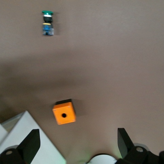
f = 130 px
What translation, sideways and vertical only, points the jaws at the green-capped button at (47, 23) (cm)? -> 12.4 centimetres to the left, then 22.9 centimetres up
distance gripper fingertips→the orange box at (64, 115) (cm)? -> 40.6 centimetres
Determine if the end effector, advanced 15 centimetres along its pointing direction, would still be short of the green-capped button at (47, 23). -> Yes
